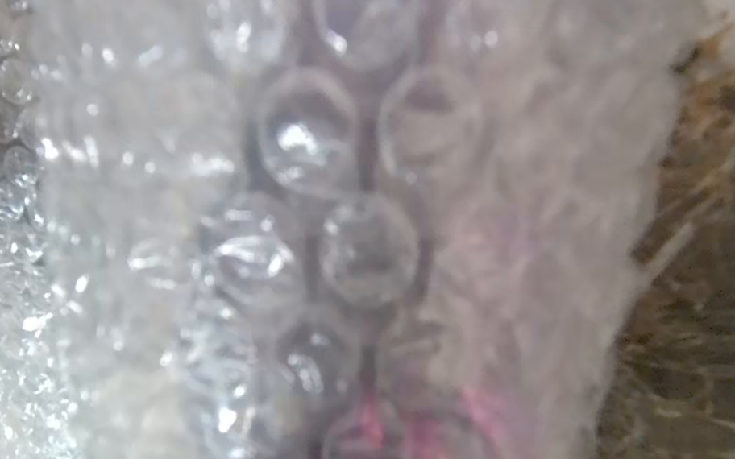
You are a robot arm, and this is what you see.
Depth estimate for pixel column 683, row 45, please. Approx. 86 mm.
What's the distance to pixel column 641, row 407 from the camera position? Approx. 96 mm.
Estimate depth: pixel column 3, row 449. Approx. 171 mm.
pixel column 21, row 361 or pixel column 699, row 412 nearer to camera Pixel column 699, row 412.
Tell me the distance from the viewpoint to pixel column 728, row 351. Approx. 90 mm.
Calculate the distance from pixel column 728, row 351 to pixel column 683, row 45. Approx. 46 mm.
